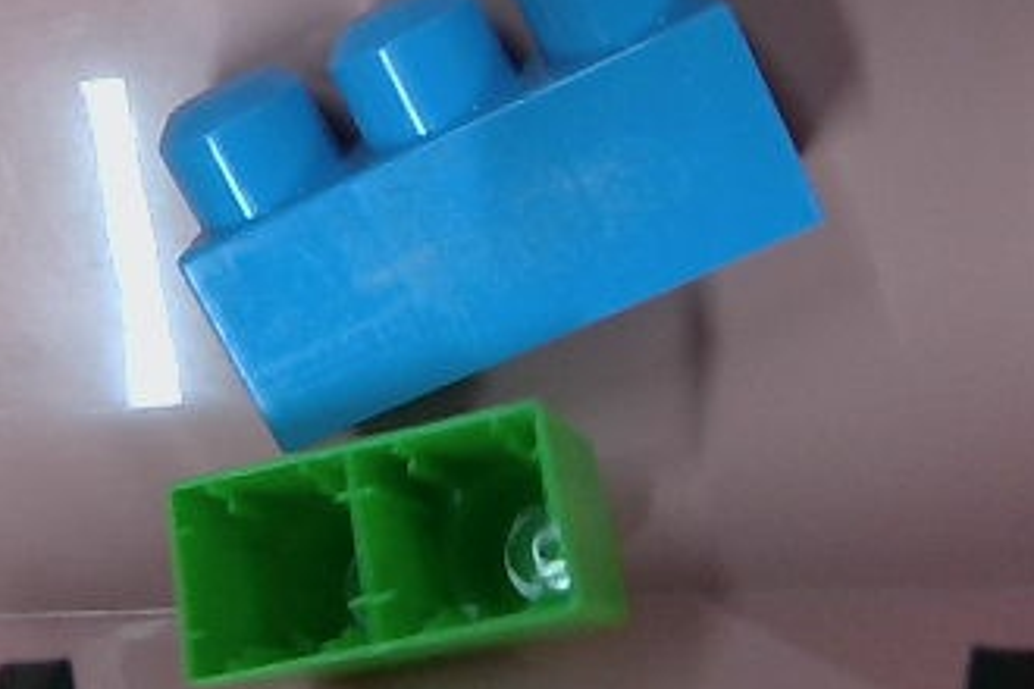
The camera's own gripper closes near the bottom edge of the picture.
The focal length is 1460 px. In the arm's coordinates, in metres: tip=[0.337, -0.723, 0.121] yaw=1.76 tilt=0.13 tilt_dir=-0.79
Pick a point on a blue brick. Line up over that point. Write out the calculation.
Blue brick: at (506, 208)
Where the gripper would land: (527, 437)
Error right in the image: about -0.003 m
Error up in the image: about 0.037 m
Image right, in the arm's axes = (cos(yaw), sin(yaw)) = (cos(1.76), sin(1.76)) = (-0.188, 0.982)
Image up, in the arm's axes = (-sin(yaw), cos(yaw)) = (-0.982, -0.188)
Move = error right * image right + error up * image up = -0.003 * (-0.188, 0.982) + 0.037 * (-0.982, -0.188) = (-0.036, -0.010) m
New position = tip + move = (0.337, -0.723) + (-0.036, -0.010) = (0.301, -0.733) m
Distance to move = sqrt((-0.036)^2 + (-0.010)^2) = 0.037 m
Lined up already (within 0.02 m)? 0.037 >= 0.02, so no
